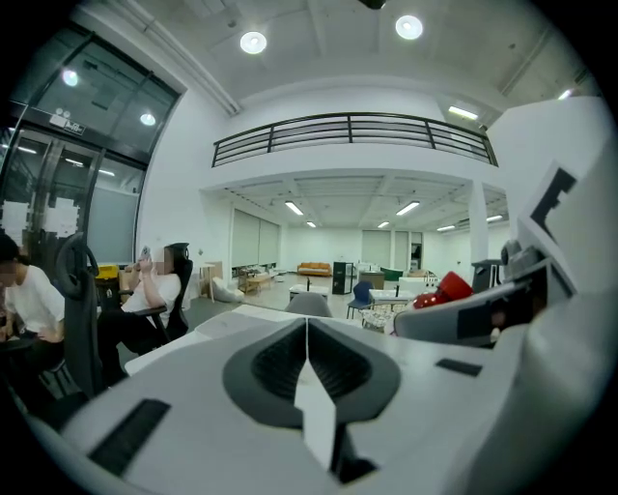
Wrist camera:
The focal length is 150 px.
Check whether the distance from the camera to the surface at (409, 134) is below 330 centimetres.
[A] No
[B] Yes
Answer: [B]
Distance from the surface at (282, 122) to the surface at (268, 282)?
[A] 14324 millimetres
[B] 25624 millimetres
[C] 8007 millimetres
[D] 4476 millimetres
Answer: [D]
